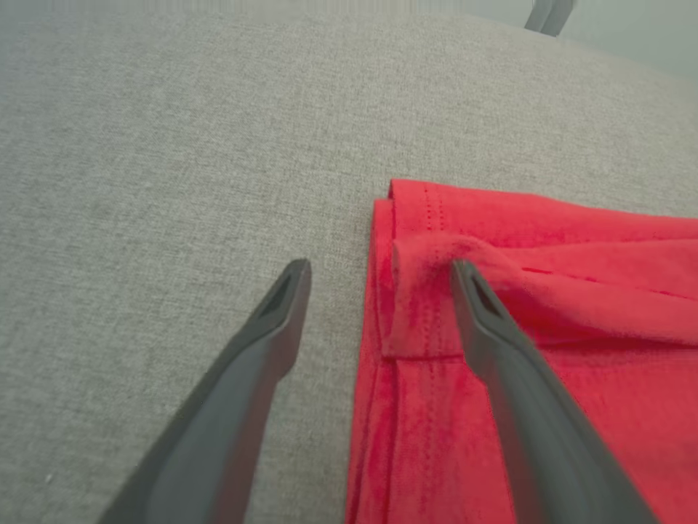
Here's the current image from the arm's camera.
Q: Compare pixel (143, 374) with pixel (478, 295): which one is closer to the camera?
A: Pixel (478, 295)
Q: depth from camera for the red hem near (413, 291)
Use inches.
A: 4.1 in
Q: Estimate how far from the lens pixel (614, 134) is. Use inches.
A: 8.3 in
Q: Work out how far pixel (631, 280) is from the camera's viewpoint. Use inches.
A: 4.7 in
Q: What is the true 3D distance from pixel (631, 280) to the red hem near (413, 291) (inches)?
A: 3.3 in
